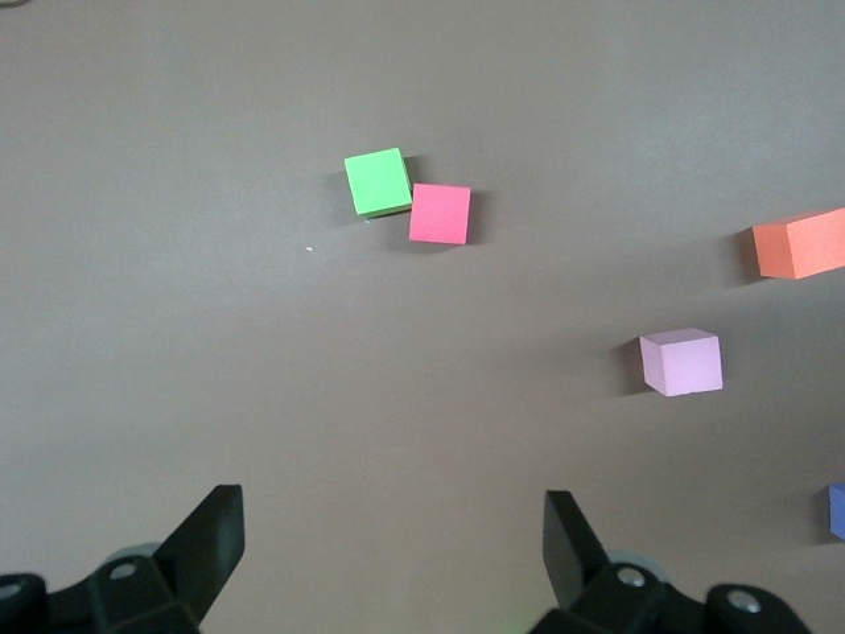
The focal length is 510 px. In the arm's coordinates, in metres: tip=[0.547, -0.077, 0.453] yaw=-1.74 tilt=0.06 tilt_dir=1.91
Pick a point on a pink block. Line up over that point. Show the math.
Pink block: at (441, 205)
Going straight down, the gripper lands at: (437, 330)
Error right in the image ≈ 0.009 m
Error up in the image ≈ 0.142 m
Image right, in the arm's axes = (cos(yaw), sin(yaw)) = (cos(-1.74), sin(-1.74)) = (-0.168, -0.986)
Image up, in the arm's axes = (-sin(yaw), cos(yaw)) = (0.986, -0.168)
Move = error right × image right + error up × image up = 0.009 × (-0.168, -0.986) + 0.142 × (0.986, -0.168) = (0.138, -0.033) m
New position = tip + move = (0.547, -0.077) + (0.138, -0.033) = (0.685, -0.110) m
Length of the move = √(0.138² + (-0.033)²) = 0.142 m
Lined up before the move (within 0.02 m)? 0.142 ≥ 0.02, so no
